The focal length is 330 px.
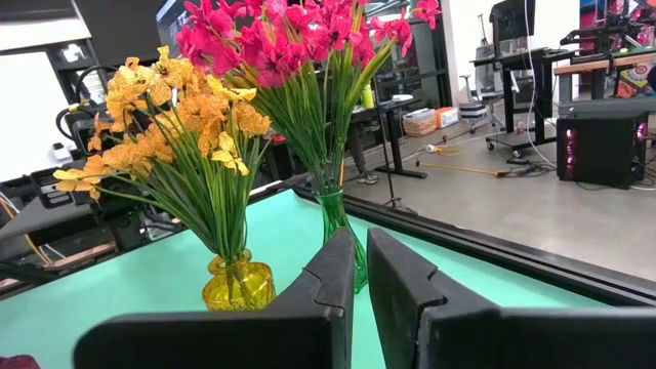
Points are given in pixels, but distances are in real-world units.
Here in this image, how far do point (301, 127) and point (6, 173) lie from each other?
11.079 ft

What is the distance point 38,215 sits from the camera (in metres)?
0.942

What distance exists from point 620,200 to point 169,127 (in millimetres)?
2700

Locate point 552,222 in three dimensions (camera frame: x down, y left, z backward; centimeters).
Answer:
(23.1, -134.6, -203.6)

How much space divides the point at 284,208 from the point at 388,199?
2.221 m

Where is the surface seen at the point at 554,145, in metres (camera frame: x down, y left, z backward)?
(-0.375, -2.042, -3.075)

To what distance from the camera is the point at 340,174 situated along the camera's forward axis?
0.394 metres

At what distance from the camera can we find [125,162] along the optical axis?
0.308 metres

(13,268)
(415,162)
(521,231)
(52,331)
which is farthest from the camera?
(415,162)

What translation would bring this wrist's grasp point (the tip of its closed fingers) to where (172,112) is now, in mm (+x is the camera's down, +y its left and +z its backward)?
(-79, 144, -166)

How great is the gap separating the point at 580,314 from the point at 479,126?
15.597 ft

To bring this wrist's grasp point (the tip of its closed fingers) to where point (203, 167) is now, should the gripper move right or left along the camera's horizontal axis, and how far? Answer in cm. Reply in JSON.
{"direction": "left", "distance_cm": 12.6}

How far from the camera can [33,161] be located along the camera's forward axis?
268.0 centimetres

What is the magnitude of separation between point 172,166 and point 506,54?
326.5 centimetres

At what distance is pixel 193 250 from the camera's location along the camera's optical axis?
617 mm

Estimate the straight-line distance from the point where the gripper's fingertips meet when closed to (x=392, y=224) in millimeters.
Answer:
437

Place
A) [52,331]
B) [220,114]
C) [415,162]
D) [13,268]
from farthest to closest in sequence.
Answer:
[415,162], [13,268], [52,331], [220,114]

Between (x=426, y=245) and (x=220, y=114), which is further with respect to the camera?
(x=426, y=245)

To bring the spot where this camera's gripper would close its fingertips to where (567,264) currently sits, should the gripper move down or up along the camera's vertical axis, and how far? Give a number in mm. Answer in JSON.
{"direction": "down", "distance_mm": 66}

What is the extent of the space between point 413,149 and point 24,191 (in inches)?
151.68

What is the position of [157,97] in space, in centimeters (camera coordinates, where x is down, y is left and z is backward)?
(-7.0, 14.1, -26.5)

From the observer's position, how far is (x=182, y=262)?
22.72 inches

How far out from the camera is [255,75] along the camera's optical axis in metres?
0.314

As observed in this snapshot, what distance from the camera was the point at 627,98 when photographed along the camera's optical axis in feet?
7.305

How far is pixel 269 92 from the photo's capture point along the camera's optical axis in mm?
327

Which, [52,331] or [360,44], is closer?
[360,44]

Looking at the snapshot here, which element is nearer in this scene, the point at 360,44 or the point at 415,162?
the point at 360,44
